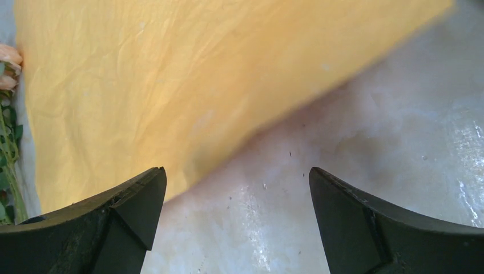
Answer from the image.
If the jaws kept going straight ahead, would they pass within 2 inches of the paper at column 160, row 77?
no
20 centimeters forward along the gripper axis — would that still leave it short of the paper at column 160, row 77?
no
